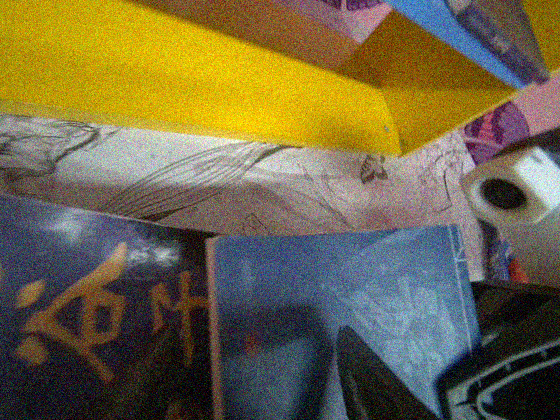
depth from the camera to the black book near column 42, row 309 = 3.2 in
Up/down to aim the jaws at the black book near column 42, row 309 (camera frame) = Up
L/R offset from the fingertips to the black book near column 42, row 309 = Left 2.9 in
